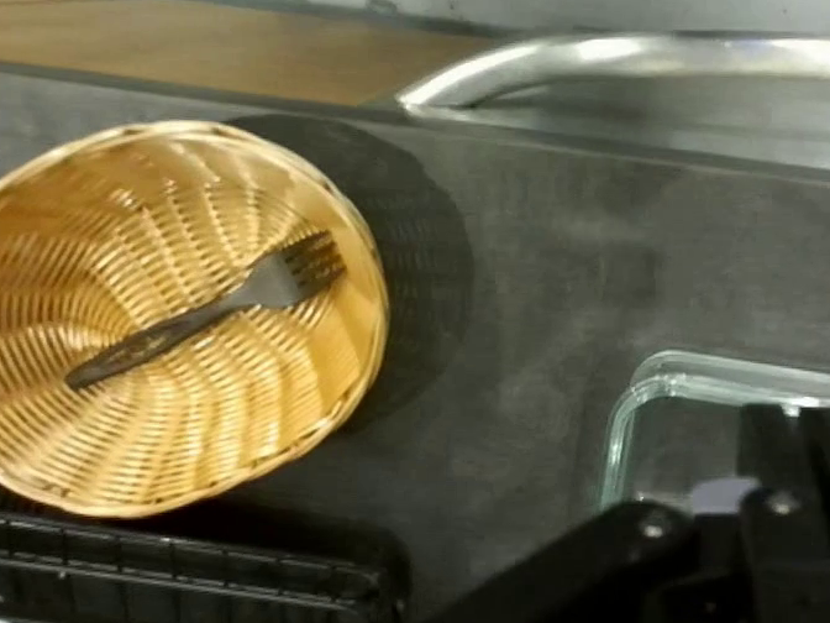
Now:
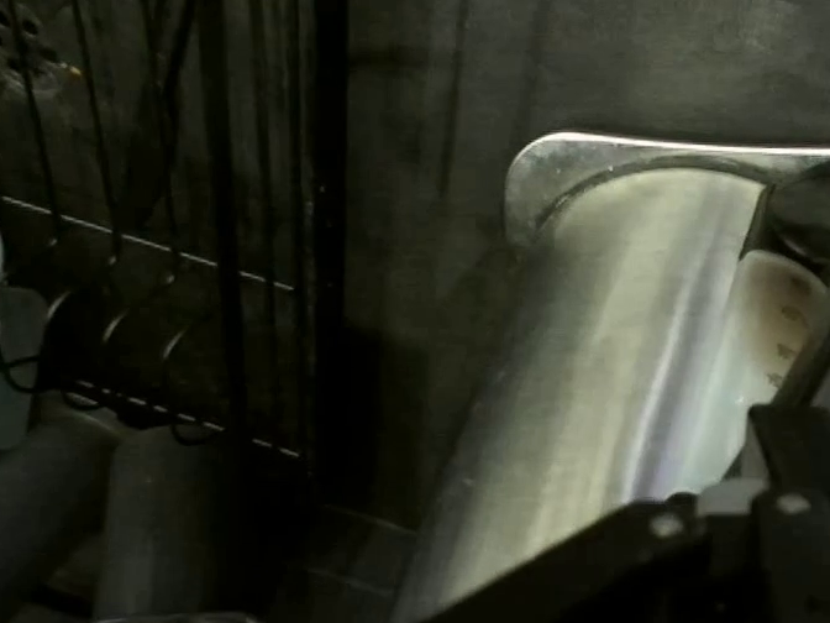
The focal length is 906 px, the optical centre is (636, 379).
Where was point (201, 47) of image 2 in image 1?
out of view
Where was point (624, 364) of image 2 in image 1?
out of view
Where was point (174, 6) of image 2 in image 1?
out of view
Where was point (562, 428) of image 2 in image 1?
out of view
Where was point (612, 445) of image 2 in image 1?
out of view
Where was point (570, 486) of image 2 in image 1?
out of view
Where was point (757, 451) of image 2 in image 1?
on the gripper
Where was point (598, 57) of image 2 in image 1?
out of view
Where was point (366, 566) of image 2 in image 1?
out of view
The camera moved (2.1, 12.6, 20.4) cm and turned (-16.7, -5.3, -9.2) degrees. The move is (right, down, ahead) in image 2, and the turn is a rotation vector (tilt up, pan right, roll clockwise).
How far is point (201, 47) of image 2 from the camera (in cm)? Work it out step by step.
Same point in image 1: out of view, so can't triangulate
Depth by eye ≈ 34.5 cm
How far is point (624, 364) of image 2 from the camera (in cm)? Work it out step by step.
Same point in image 1: out of view, so can't triangulate
Depth by eye ≈ 28.7 cm
